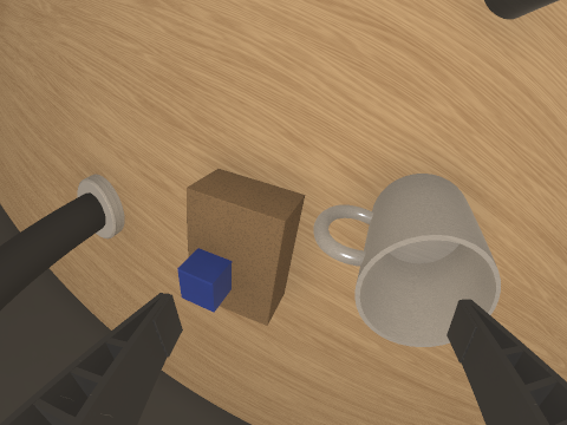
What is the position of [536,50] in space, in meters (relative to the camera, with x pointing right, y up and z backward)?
(0.178, 0.120, -0.134)

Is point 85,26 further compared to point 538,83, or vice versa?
point 85,26

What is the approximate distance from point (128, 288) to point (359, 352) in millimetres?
376

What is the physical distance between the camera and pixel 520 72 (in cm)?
14.7

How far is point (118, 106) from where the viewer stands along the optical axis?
28.8 centimetres

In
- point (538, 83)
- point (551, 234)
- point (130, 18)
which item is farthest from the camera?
point (130, 18)

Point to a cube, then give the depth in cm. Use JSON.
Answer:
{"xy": [204, 279], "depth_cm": 22.3}

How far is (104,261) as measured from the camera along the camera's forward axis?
1.441 feet

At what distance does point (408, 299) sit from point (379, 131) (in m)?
0.129

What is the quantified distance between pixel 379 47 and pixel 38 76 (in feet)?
1.626

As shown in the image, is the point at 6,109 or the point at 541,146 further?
the point at 6,109

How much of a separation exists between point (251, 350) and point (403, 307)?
27.0 centimetres

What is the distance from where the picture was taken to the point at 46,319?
506mm

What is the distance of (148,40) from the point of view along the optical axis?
241 mm

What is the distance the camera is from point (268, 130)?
0.240 m

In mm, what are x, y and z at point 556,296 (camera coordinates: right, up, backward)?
(276, -89, -201)

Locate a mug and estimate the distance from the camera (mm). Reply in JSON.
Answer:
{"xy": [417, 272], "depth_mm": 229}

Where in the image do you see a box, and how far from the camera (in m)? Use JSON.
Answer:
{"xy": [246, 236], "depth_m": 0.230}

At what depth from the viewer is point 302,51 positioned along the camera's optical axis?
0.663 feet

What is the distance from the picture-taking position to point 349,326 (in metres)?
0.306
